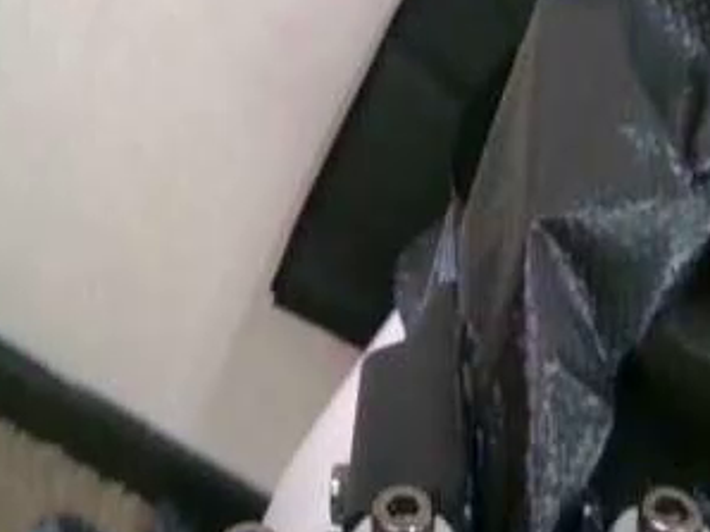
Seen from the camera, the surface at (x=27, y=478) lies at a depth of 500 millimetres.
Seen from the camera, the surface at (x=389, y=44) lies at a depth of 338 millimetres.
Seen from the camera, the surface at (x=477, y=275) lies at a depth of 114 millimetres.
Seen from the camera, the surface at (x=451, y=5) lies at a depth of 326 millimetres.
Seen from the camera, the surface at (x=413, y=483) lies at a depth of 95 millimetres.
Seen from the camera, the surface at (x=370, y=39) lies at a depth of 361 millimetres.
